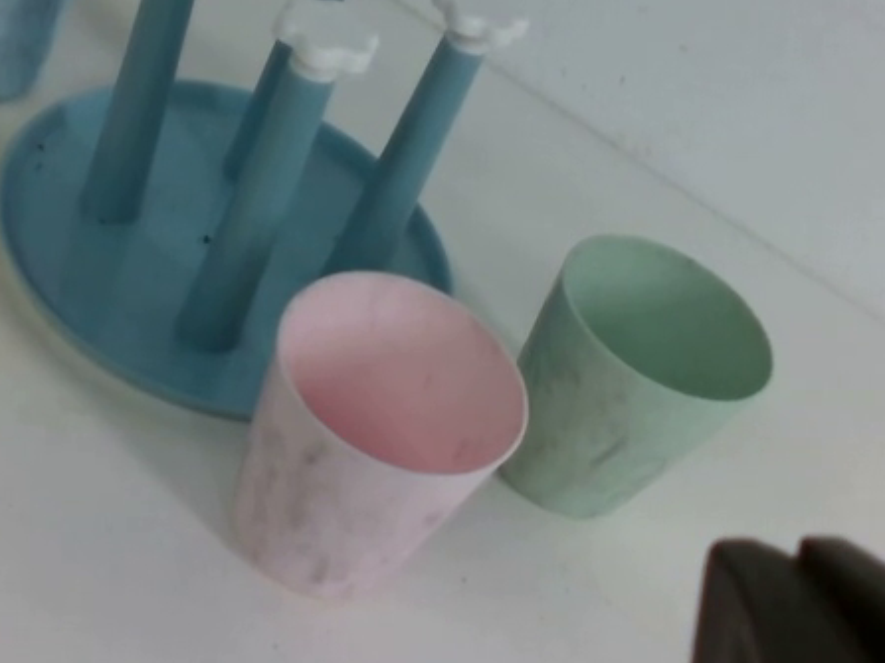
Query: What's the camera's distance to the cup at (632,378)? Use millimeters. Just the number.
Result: 382
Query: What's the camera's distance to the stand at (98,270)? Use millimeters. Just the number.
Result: 452
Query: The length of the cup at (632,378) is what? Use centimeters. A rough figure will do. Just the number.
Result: 10
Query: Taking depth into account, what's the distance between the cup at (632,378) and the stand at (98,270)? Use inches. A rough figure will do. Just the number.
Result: 8
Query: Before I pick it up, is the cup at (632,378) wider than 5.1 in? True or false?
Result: False
